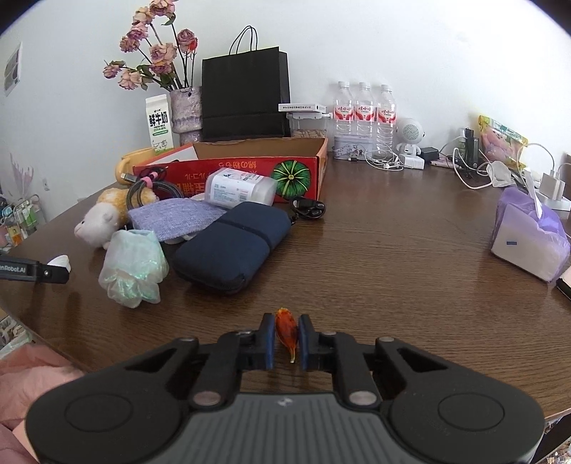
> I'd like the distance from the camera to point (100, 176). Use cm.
101.6
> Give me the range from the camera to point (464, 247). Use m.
0.270
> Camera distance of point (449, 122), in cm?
63.1
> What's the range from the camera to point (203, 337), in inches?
7.0
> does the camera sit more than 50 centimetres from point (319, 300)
no
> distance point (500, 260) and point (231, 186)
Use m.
0.346
